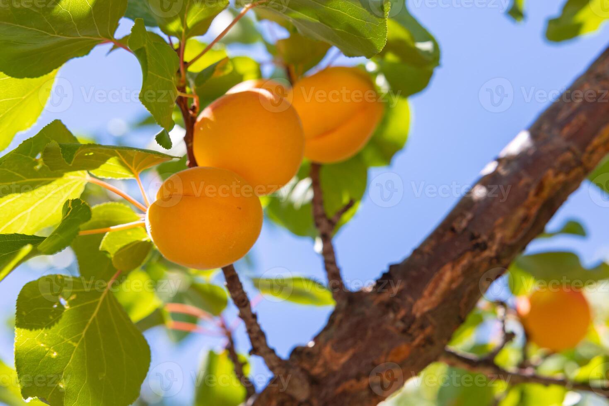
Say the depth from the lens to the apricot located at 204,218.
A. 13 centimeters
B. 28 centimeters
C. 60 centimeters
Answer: B. 28 centimeters
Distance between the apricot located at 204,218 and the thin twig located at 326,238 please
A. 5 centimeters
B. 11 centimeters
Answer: B. 11 centimeters
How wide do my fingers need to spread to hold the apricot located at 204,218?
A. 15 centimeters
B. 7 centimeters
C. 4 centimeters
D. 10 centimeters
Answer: C. 4 centimeters
